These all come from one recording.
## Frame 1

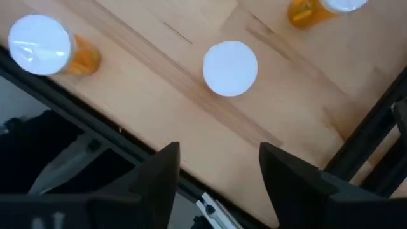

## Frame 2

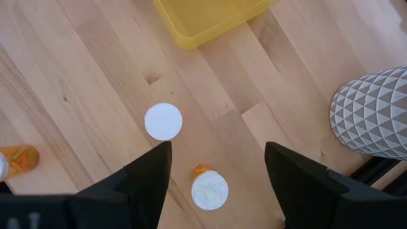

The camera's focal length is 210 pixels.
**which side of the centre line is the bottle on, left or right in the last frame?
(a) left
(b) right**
(a)

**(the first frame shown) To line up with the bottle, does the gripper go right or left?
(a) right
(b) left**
(a)

